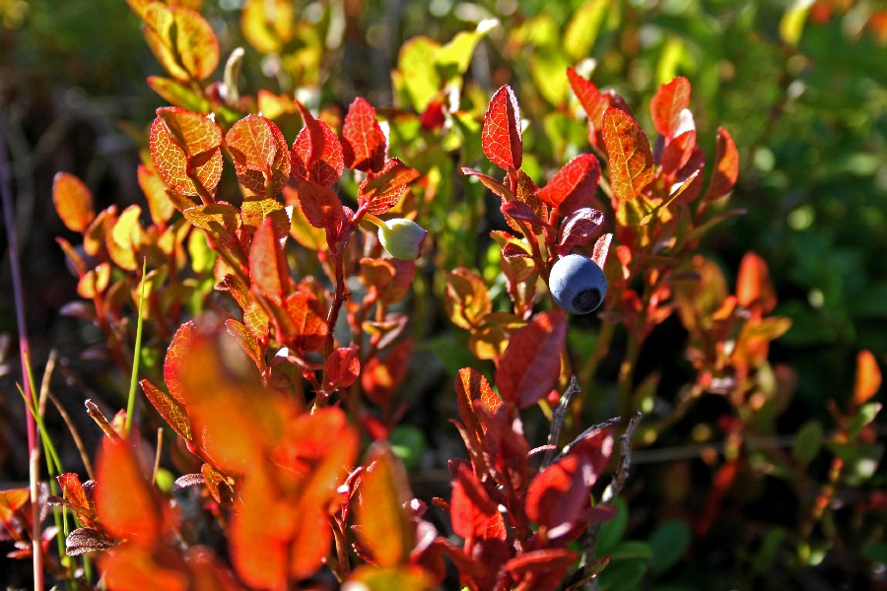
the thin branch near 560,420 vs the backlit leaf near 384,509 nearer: backlit leaf
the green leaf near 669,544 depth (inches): 8.8
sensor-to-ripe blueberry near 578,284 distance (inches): 6.4
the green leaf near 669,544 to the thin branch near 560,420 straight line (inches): 2.5
